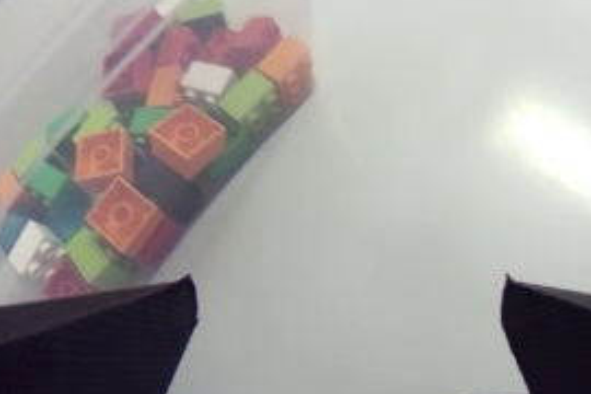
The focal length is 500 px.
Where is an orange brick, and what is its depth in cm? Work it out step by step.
Position in the image: (189, 134)
Endpoints: (163, 161), (210, 118)
Size in the image = √((210 − 163)² + (161 − 118)²) = 64 px
Physical size ≈ 3.3 cm
Depth = focal length × physical size ÷ size in the image = 500 × 3.3 ÷ 64 = 25.8 cm
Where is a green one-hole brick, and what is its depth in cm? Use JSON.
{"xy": [248, 101], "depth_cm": 27.0}
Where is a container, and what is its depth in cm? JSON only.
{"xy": [73, 79], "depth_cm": 14.2}
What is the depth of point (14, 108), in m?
0.128
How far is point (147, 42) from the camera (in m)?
0.175
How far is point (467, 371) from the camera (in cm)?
23.8
